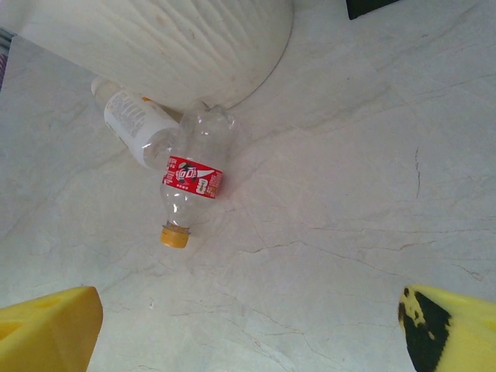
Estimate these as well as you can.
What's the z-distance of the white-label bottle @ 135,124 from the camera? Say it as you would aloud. thirty-five centimetres
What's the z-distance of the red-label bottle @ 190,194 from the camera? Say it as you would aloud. thirty-one centimetres
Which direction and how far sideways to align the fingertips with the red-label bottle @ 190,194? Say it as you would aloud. left by six centimetres
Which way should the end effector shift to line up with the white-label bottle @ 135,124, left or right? left
